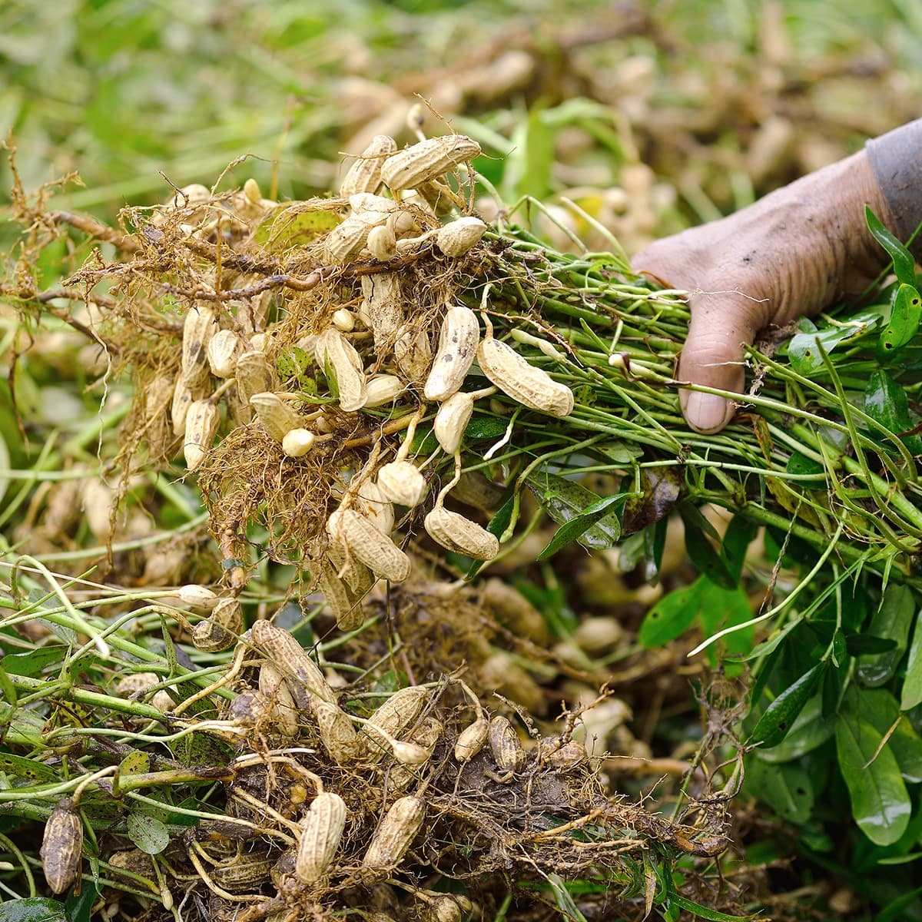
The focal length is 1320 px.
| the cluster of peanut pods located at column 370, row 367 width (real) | 0.16 m. |
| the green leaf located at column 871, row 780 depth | 0.59 m. |
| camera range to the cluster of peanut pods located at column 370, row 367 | 0.52 m. |
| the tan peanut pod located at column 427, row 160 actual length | 0.04 m. |
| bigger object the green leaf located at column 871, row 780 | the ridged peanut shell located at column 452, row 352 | The green leaf. |
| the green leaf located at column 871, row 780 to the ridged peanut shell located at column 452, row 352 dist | 0.27 m. |
